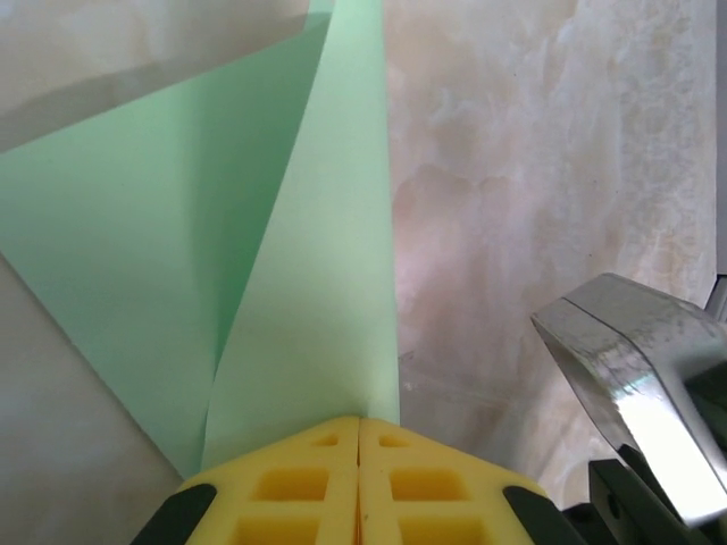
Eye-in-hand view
Pixel (441, 217) or pixel (319, 371): which one is farther away from the camera? Reply in plain English.
Answer: Pixel (441, 217) is farther.
Which is farther away in this picture, pixel (674, 25) or pixel (65, 66)? Reply in plain English.
Answer: Pixel (674, 25), it's more distant.
Please tell me the depth of pixel (295, 49) as seen from the camera. Roughly is fine. Reply in plain English.
Answer: Estimated at 0.09 metres.
How far from the camera would you say pixel (268, 196) is? Roughly is fine. Reply in plain English.
Answer: Looks like 0.09 metres.
Camera-to-pixel (156, 77) range? Roughly is fine. Reply in plain English.
Answer: Maybe 0.07 metres.
how far is it pixel (674, 25) to pixel (156, 77)
Roughly is fine. Reply in plain English.
Answer: Estimated: 0.33 metres.
